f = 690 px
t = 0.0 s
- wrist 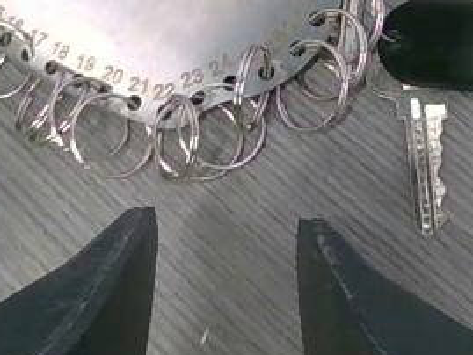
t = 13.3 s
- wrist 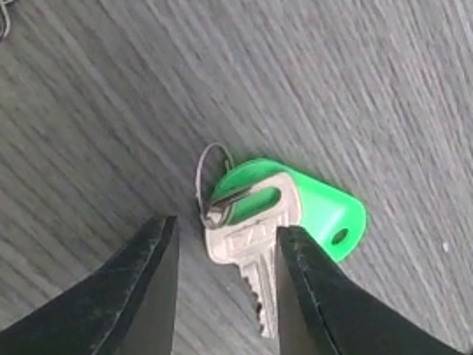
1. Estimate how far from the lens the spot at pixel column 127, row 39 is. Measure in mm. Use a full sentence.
The spot at pixel column 127, row 39 sits 131 mm from the camera.
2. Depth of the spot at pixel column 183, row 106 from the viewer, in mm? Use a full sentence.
The distance from the camera to the spot at pixel column 183, row 106 comes out to 143 mm.
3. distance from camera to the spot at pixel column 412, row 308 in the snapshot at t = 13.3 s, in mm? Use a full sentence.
Relative to the camera, the spot at pixel column 412, row 308 in the snapshot at t = 13.3 s sits at a depth of 215 mm.
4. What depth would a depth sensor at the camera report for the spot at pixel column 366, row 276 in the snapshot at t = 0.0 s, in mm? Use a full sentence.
The spot at pixel column 366, row 276 in the snapshot at t = 0.0 s sits 109 mm from the camera.
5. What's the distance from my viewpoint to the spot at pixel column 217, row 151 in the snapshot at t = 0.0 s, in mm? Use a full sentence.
The depth of the spot at pixel column 217, row 151 in the snapshot at t = 0.0 s is 178 mm.
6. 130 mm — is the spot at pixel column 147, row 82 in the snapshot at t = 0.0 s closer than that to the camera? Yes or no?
No.
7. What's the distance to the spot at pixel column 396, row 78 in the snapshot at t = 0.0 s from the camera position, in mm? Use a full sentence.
Along the camera's viewing axis, the spot at pixel column 396, row 78 in the snapshot at t = 0.0 s is 163 mm out.
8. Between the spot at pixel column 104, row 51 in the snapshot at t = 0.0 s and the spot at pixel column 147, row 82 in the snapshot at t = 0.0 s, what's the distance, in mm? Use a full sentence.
A string stretched from the spot at pixel column 104, row 51 in the snapshot at t = 0.0 s to the spot at pixel column 147, row 82 in the snapshot at t = 0.0 s would measure 16 mm.
